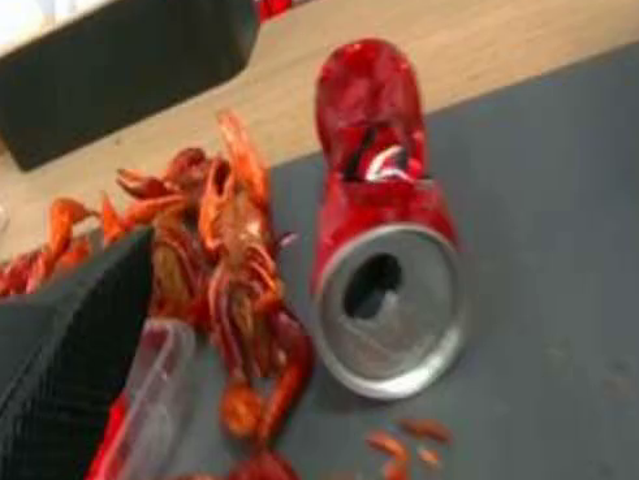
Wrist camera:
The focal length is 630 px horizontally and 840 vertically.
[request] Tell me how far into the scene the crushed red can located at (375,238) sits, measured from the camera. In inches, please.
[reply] around 10.1 inches
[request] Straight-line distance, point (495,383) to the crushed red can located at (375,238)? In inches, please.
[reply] around 2.6 inches
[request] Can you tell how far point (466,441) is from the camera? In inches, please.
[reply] around 9.3 inches
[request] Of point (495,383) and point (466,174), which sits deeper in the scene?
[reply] point (466,174)
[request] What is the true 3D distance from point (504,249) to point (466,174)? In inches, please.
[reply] around 2.8 inches
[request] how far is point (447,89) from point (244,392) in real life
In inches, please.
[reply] around 10.5 inches
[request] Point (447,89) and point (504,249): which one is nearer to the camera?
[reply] point (504,249)
